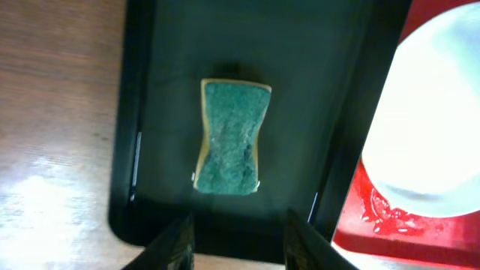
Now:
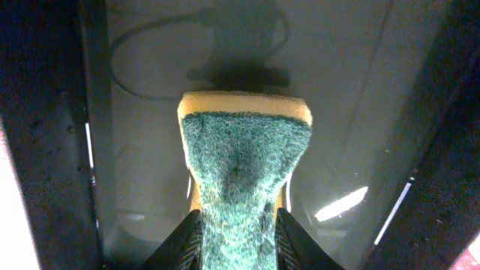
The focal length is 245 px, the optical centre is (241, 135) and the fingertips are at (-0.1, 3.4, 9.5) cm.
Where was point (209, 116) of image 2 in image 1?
[220, 83]
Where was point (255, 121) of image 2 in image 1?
[243, 84]
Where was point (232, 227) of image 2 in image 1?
[227, 152]
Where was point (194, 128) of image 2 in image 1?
[211, 89]
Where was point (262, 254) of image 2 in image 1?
[245, 177]
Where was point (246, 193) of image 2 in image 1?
[236, 129]
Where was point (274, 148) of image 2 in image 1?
[252, 104]
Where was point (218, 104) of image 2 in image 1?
[224, 80]
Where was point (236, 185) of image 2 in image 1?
[231, 122]
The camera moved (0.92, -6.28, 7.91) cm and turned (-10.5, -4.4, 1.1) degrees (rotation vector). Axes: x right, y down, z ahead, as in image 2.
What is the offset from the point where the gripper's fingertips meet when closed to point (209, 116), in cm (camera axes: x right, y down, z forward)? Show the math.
Match in image 1: (220, 83)
Lens distortion: small
Without the rotation = (220, 83) rotated by (10.5, 4.4, -1.1) degrees = (237, 34)
Parallax in y = 34 - 116 = -82 px
Pixels from centre = 34 - 135 = -101 px
Depth = (focal length × move down - pixels from centre × move ahead) / parallax = (245 × (-6.28) - (-101) × 7.91) / (-82) = (-1538.6 - (-798.91)) / (-82) = -739.69 / (-82) = 9.0 cm
Right of the camera = (x - centre x) × depth / focal length = (209 - 241) × 9.0 / 245 = -1.2 cm
Down from the camera = (y - centre y) × depth / focal length = (116 - 135) × 9.0 / 245 = -0.7 cm
Offset = (right, down, depth) - fingertips = (-1.2, -0.7, 9.0) - (-0.1, 3.4, 9.5) = (-1.1, -4.1, -0.5) cm
Between the fingers? no
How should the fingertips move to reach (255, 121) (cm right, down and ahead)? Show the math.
Match in image 1: (243, 84)
Lens distortion: small
Without the rotation = (243, 84) rotated by (10.5, 4.4, -1.1) degrees = (261, 34)
Parallax in y = 34 - 121 = -87 px
Pixels from centre = 34 - 135 = -101 px
Depth = (focal length × move down - pixels from centre × move ahead) / parallax = (245 × (-6.28) - (-101) × 7.91) / (-87) = (-1538.6 - (-798.91)) / (-87) = -739.69 / (-87) = 8.5 cm
Right of the camera = (x - centre x) × depth / focal length = (255 - 241) × 8.5 / 245 = 0.5 cm
Down from the camera = (y - centre y) × depth / focal length = (121 - 135) × 8.5 / 245 = -0.5 cm
Offset = (right, down, depth) - fingertips = (0.5, -0.5, 8.5) - (-0.1, 3.4, 9.5) = (0.6, -3.9, -1.0) cm
Between the fingers? no
